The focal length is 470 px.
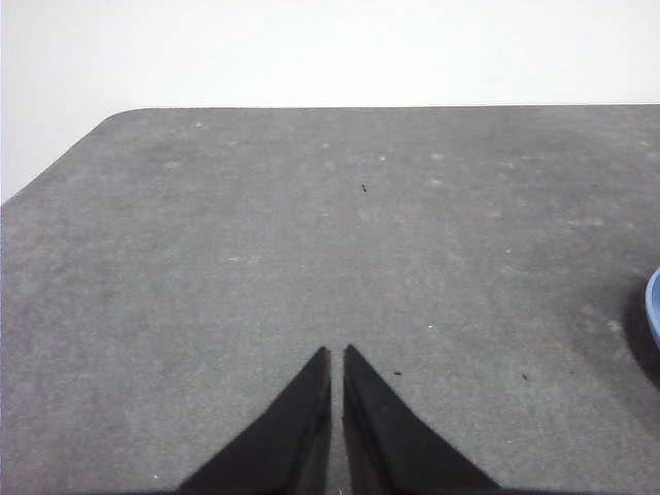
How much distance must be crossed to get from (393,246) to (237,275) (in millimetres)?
128

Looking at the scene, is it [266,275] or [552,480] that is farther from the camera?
[266,275]

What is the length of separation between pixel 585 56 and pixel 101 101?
0.710m

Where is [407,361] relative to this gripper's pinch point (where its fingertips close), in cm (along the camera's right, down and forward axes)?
(4.1, 3.8, 15.7)

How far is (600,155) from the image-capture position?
55.8cm

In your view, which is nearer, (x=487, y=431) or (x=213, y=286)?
(x=487, y=431)

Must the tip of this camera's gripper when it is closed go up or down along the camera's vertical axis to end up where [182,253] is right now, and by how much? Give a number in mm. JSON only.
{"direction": "up", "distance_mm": 26}

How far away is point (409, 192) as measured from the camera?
1.551ft

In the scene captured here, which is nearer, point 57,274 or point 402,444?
point 402,444

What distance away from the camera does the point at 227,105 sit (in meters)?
0.701

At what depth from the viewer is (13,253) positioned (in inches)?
14.89

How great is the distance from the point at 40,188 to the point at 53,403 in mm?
304

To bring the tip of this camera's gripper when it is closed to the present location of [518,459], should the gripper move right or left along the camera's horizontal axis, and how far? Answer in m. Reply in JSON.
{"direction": "right", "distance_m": 0.086}

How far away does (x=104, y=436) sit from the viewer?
0.238m

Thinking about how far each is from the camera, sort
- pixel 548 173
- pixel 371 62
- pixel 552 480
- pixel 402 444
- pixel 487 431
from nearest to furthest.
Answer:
pixel 402 444
pixel 552 480
pixel 487 431
pixel 548 173
pixel 371 62

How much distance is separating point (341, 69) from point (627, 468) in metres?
0.601

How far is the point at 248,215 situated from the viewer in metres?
0.432

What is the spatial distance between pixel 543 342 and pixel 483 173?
10.22 inches

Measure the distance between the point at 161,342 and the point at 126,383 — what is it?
0.110 feet

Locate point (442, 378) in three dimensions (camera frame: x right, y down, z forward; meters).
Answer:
(0.060, 0.075, 0.269)

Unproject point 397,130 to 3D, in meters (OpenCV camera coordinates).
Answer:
(0.080, -0.158, 0.629)

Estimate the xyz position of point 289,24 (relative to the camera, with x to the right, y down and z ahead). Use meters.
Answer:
(-0.067, -0.308, 0.647)

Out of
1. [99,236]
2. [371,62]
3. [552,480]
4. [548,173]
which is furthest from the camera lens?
[371,62]

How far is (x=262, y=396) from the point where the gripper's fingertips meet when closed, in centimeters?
15.1

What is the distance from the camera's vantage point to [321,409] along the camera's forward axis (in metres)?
0.097

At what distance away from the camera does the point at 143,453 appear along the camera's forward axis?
230 millimetres

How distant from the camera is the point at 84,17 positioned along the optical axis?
0.626m
